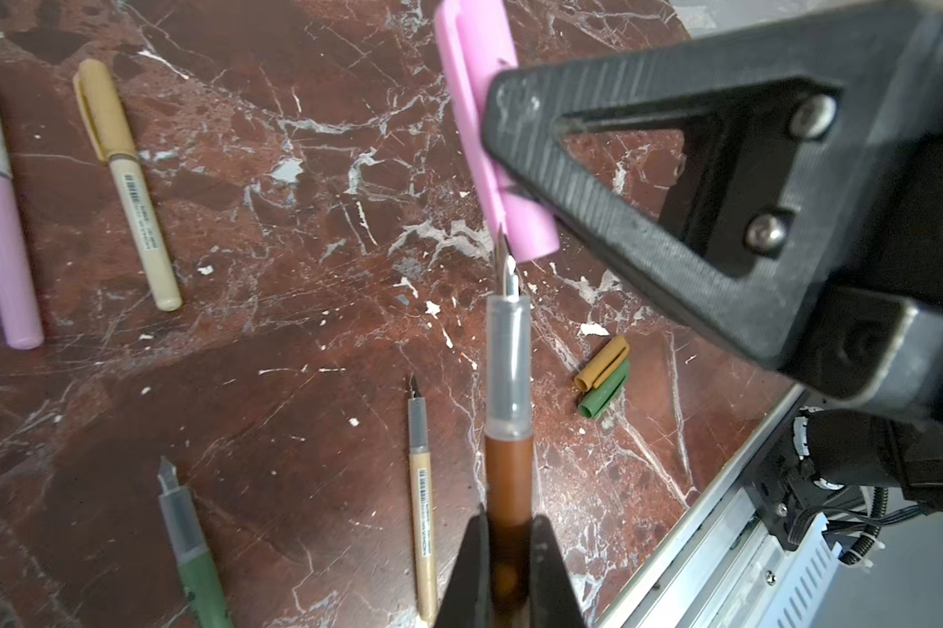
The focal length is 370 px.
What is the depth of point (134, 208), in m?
0.19
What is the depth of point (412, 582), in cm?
20.5
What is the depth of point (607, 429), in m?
0.28
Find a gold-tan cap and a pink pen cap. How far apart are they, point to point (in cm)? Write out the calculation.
Gold-tan cap: pixel (95, 88), depth ≈ 20.2 cm
Pink pen cap: pixel (475, 40), depth ≈ 7.9 cm
Gap across the image ≈ 22.8 cm
Depth gap = 20.2 - 7.9 = 12.3 cm
Distance = sqrt(gap across the image^2 + depth gap^2) = sqrt(22.8^2 + 12.3^2) = 25.9 cm
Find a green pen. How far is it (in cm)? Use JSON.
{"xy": [198, 574], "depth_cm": 16.5}
